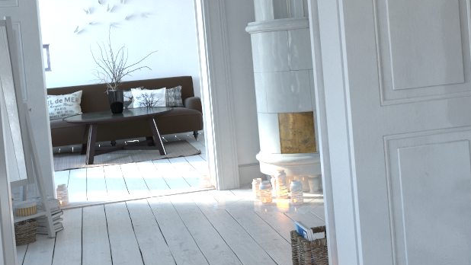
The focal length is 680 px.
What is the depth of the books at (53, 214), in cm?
464.4
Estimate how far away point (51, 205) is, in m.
4.628
